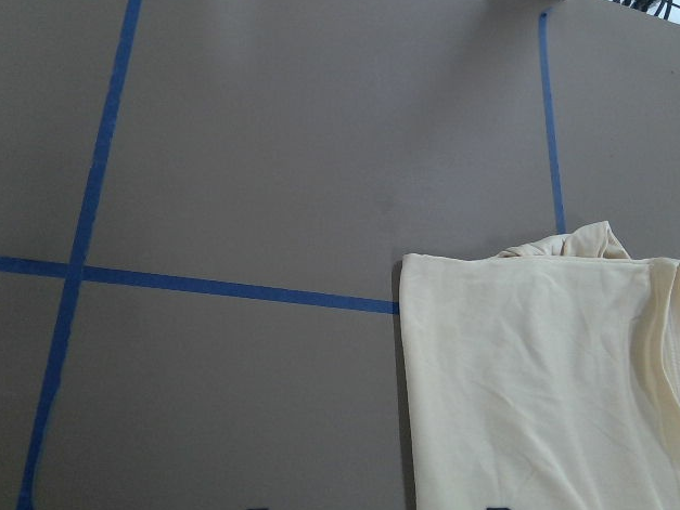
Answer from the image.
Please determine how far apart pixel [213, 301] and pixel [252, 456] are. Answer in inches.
That's roughly 4.3 inches.

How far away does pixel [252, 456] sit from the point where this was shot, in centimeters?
Depth: 33.6 centimeters.

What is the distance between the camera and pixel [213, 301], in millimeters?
Pixel [213, 301] sits about 358 millimeters away.

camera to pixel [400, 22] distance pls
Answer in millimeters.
Roughly 487 millimeters.

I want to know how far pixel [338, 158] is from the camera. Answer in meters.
Looks like 0.422 meters.

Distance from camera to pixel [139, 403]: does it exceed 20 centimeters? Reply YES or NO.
YES.

